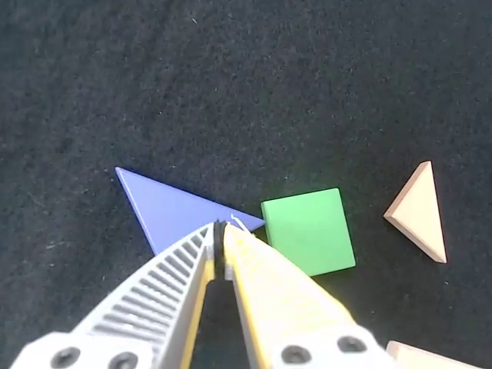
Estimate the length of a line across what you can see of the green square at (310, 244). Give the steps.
Real size ≈ 3.5 cm
Edge pixels: (299, 195), (317, 275)
Apparent size = √((317 − 299)² + (275 − 195)²) = 82 px
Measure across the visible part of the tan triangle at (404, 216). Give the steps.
Real size ≈ 2.5 cm
Edge pixels: (386, 219), (439, 211)
Apparent size = √((439 − 386)² + (219 − 211)²) = 54 px
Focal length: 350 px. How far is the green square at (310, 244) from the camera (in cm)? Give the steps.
Depth = focal length × real size / apparent size = 350 × 3.5 / 82 = 14.9 cm
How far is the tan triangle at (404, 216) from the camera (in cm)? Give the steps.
Depth = focal length × real size / apparent size = 350 × 2.5 / 54 = 16.2 cm
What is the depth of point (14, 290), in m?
0.136
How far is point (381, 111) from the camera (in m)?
0.175
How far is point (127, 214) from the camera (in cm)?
14.7
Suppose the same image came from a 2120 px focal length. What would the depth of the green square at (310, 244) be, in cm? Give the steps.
Depth = focal length × real size / apparent size = 2120 × 3.5 / 82 = 90.5 cm
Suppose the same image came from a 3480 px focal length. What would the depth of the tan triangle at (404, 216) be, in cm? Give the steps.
Depth = focal length × real size / apparent size = 3480 × 2.5 / 54 = 161.1 cm
